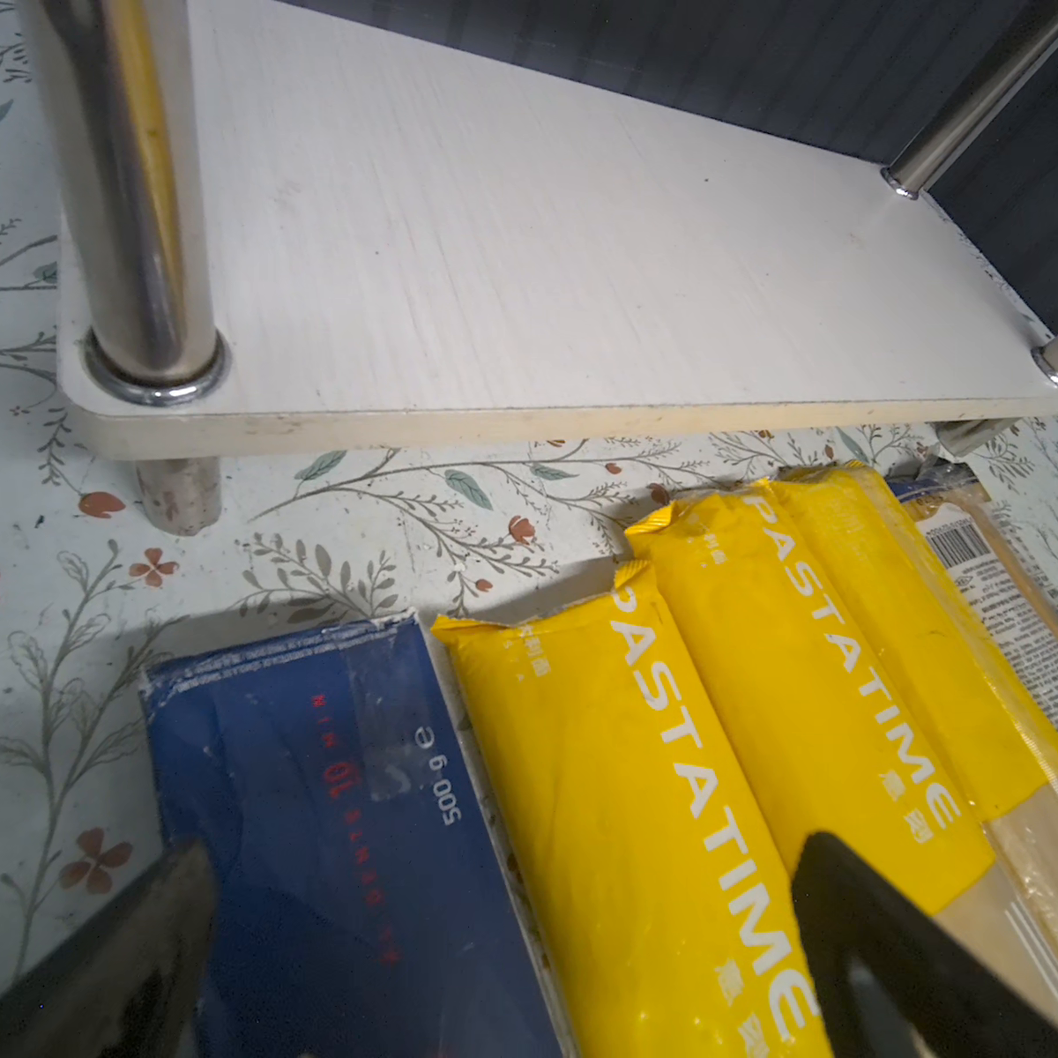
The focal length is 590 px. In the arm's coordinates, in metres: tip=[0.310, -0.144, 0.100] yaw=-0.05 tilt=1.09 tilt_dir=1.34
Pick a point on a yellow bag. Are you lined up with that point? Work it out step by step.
Yellow bag: at (659, 883)
Going straight down, the gripper lands at: (426, 900)
Offset right in the picture ≈ 0.069 m
Offset up in the picture ≈ 0.005 m
Picture right, in the arm's axes = (cos(yaw), sin(yaw)) = (cos(-0.05), sin(-0.05)) = (0.999, -0.050)
Picture up, in the arm's axes = (-sin(yaw), cos(yaw)) = (0.050, 0.999)
Move = offset right * picture right + offset up * picture up = 0.069 * (0.999, -0.050) + 0.005 * (0.050, 0.999) = (0.069, 0.002) m
Goal = tip + move = (0.310, -0.144) + (0.069, 0.002) = (0.379, -0.142) m
Length of the move = sqrt(0.069^2 + 0.002^2) = 0.069 m
Lined up (within 0.02 m)? 0.069 >= 0.02, so no
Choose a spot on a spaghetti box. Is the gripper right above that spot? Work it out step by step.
Spaghetti box: at (306, 758)
Going straight down, the gripper lands at: (426, 900)
Offset right in the picture ≈ -0.030 m
Offset up in the picture ≈ 0.027 m
Picture right, in the arm's axes = (cos(yaw), sin(yaw)) = (cos(-0.05), sin(-0.05)) = (0.999, -0.050)
Picture up, in the arm's axes = (-sin(yaw), cos(yaw)) = (0.050, 0.999)
Move = offset right * picture right + offset up * picture up = -0.030 * (0.999, -0.050) + 0.027 * (0.050, 0.999) = (-0.029, 0.028) m
Goal = tip + move = (0.310, -0.144) + (-0.029, 0.028) = (0.281, -0.116) m
Length of the move = sqrt((-0.029)^2 + 0.028^2) = 0.040 m
Lined up (within 0.02 m)? 0.040 >= 0.02, so no
